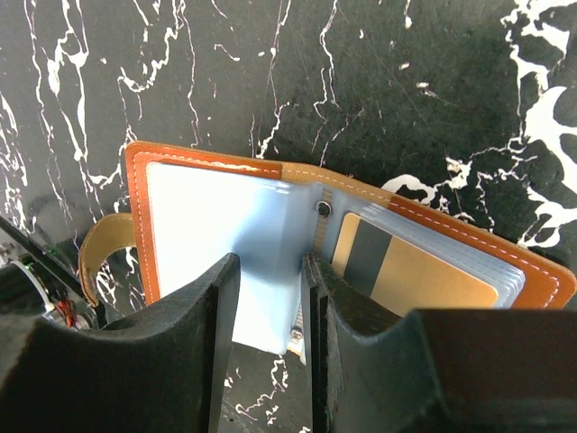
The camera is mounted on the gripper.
[INFO] closer to viewer the spot at pixel (162, 204) vs the spot at pixel (386, 54): The spot at pixel (386, 54)
[INFO] depth at the pale blue sheet at (268, 316): 15.9 centimeters
[INFO] d(the gold card at (424, 280), the wallet at (216, 161)): 8.2 centimeters
[INFO] which nearer the gold card at (424, 280) or the spot at pixel (203, 261): The gold card at (424, 280)
[INFO] depth of the spot at pixel (284, 263): 14.4 centimeters
[INFO] larger camera distance the wallet at (216, 161) or the spot at pixel (483, 59): The wallet at (216, 161)
[INFO] estimated depth of the spot at pixel (421, 286): 11.1 centimeters
